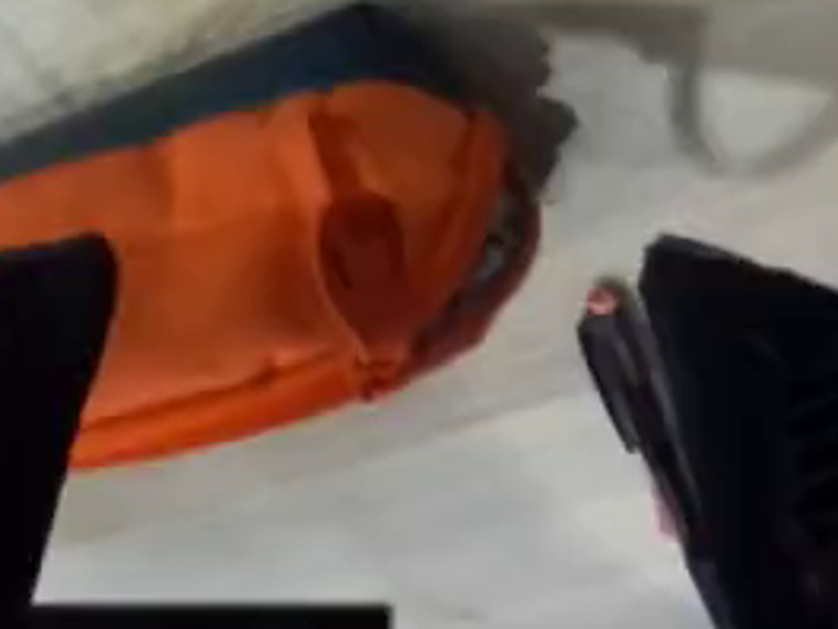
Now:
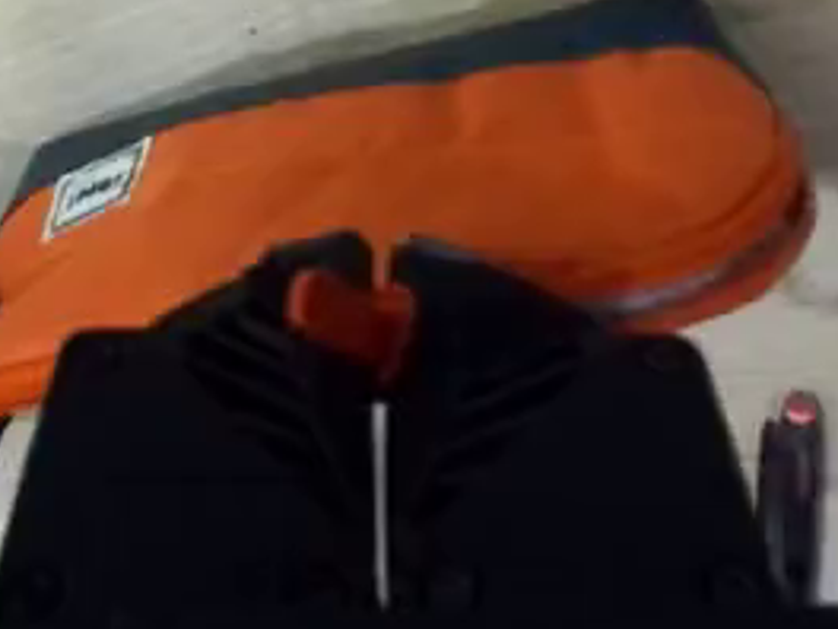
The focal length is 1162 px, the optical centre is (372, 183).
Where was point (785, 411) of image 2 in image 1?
[589, 304]
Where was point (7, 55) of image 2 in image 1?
out of view
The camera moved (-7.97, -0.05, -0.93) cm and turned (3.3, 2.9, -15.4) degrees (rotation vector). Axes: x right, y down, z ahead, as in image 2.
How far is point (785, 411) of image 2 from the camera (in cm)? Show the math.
Same point in image 1: (589, 304)
Lens distortion: small
Without the rotation = (589, 304) rotated by (-3.3, -2.9, 15.4) degrees = (482, 416)
Disparity in x = 482 - 785 = -303 px
Pixels from centre = 482 - 372 = 110 px
Depth = (focal length * move right - pixels from centre * move ahead) / disparity = (1162 * (-7.97) - 110 * (-0.93)) / (-303) = (-9261.14 - (-102.3)) / (-303) = -9158.84 / (-303) = 30.2 cm
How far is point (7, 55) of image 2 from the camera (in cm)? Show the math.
Same point in image 1: out of view, so can't triangulate
Depth ~ 34.9 cm
